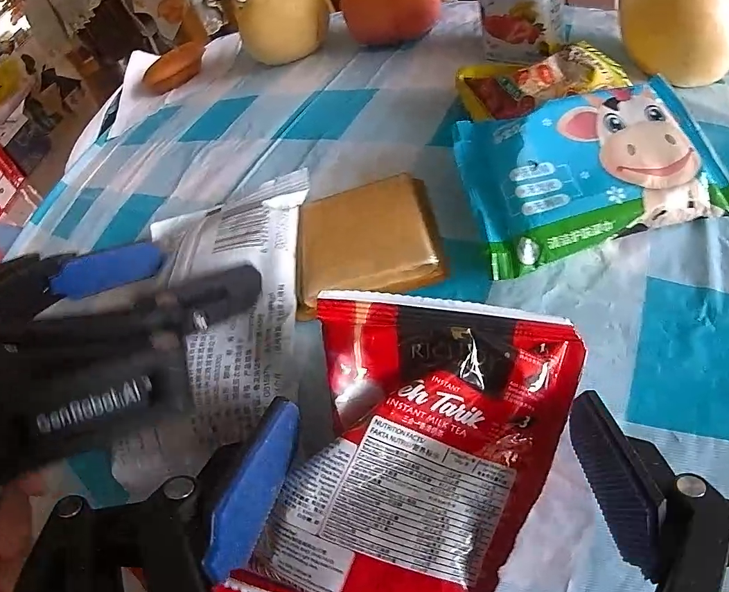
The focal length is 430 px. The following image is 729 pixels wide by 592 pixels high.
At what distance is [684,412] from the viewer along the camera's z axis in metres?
0.10

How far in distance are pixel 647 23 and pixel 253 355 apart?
0.845 feet

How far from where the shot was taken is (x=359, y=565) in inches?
3.67

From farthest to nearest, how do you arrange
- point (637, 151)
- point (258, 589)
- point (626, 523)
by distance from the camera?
1. point (637, 151)
2. point (258, 589)
3. point (626, 523)

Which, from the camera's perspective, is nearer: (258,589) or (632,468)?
(632,468)

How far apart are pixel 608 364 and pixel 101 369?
0.14m

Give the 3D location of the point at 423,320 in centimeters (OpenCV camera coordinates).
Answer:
(1.6, 0.7, 11.6)

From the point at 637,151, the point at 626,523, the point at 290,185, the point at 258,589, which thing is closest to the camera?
the point at 626,523

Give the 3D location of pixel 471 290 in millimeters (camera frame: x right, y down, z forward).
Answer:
(39, -2, 152)

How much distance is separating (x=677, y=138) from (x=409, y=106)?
152mm

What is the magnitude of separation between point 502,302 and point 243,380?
3.93 inches

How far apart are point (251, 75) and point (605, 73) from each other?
303 mm

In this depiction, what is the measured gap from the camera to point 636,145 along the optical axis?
5.29 inches

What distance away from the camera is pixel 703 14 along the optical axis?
5.05 inches

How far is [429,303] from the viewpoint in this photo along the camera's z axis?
116mm

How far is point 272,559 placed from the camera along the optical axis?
98mm

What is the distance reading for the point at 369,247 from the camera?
167mm

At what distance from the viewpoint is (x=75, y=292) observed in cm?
15.8

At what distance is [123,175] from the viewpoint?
316mm

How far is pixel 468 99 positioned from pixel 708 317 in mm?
156

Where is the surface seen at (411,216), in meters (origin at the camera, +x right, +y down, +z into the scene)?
(0.019, -0.032, 0.169)

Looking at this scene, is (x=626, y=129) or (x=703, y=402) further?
(x=626, y=129)

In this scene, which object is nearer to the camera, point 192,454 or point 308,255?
point 192,454
